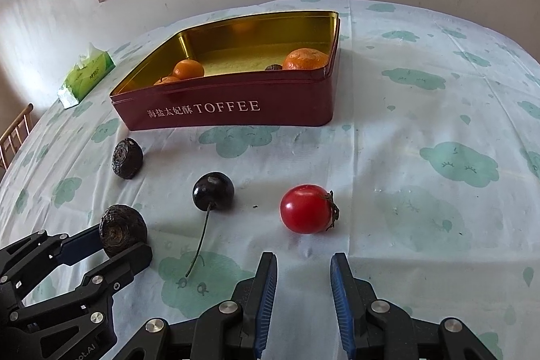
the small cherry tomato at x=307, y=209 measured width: 1.2 inches
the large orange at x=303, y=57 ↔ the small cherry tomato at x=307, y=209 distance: 4.9 inches
